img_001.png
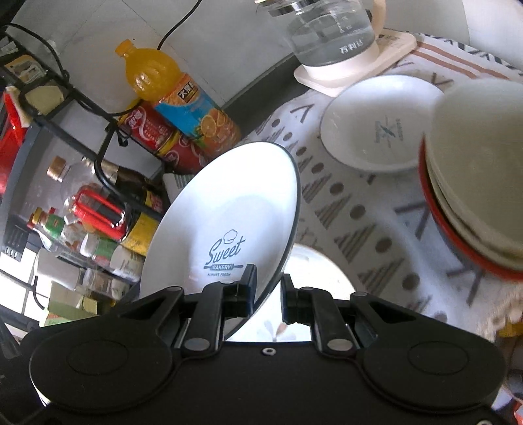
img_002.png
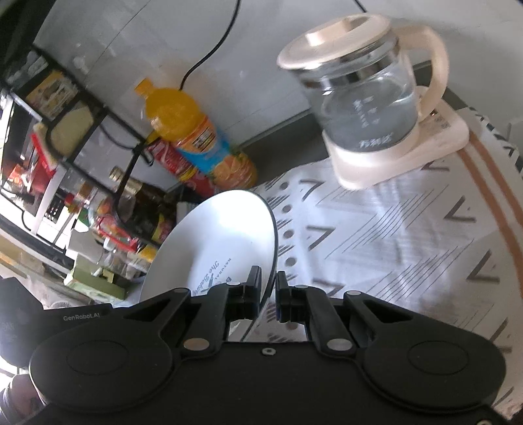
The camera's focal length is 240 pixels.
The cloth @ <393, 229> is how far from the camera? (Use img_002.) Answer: 10.9 inches
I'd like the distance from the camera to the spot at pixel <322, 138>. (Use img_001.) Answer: 11.0 inches
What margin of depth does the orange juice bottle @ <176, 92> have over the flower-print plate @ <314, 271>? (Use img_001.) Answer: 4.0 inches
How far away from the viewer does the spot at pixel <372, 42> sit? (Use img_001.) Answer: 11.4 inches
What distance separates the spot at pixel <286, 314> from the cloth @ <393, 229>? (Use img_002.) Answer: 9.2 inches
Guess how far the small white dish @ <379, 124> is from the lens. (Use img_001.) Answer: 10.9 inches
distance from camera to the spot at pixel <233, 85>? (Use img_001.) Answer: 17.1 inches
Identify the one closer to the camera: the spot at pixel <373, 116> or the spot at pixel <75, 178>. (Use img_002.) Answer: The spot at pixel <373, 116>
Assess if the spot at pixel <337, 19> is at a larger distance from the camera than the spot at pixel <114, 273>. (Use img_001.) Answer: Nope
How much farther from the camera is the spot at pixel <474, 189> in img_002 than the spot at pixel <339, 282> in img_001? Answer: 1.3 inches
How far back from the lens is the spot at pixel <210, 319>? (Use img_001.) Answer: 2.7 inches
